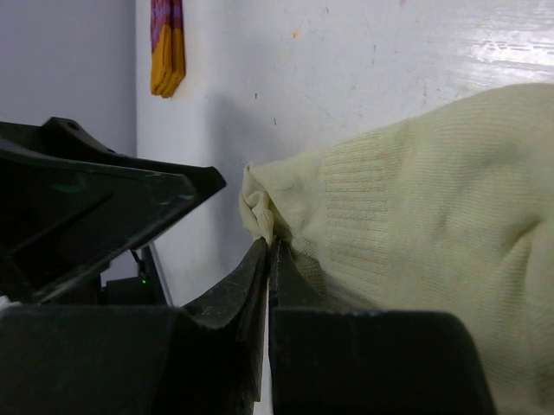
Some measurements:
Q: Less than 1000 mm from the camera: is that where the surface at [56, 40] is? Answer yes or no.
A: Yes.
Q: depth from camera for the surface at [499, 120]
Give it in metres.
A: 0.070 m.
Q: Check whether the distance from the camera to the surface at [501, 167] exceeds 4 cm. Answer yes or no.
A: Yes.
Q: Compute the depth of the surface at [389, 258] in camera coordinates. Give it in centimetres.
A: 9.7 cm.
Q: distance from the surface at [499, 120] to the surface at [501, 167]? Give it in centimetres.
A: 1.0 cm.
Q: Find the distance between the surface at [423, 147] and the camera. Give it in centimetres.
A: 8.6 cm.
